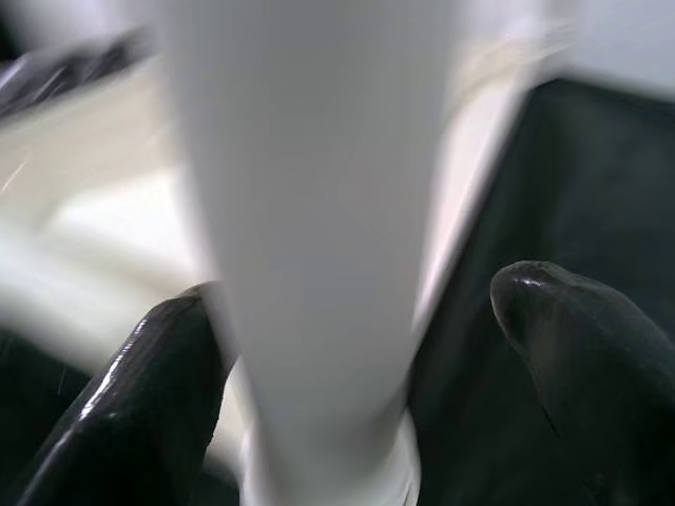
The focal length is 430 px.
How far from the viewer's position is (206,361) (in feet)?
0.243

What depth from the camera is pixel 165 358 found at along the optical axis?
0.220 feet

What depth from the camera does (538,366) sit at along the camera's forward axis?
0.081 meters

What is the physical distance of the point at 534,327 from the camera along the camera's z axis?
8.3 centimetres

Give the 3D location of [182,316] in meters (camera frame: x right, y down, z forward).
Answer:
(-0.027, 0.012, 0.075)

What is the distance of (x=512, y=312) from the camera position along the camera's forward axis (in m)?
0.091

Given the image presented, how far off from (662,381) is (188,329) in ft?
0.239

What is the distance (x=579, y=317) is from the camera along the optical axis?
2.81 inches

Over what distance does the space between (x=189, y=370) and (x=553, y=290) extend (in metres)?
0.066

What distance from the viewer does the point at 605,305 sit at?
0.234 ft

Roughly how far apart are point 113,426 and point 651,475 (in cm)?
7.3

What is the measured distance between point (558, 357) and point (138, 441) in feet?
0.225

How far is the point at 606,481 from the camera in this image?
64 mm

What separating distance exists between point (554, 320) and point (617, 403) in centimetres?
1.7

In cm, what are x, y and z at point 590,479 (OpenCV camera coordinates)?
(3.9, 3.6, 6.6)

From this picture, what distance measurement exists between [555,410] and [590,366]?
1.2 cm

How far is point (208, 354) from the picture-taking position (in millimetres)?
75

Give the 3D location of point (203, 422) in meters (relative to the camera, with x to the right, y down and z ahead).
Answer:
(-0.023, 0.030, 0.072)
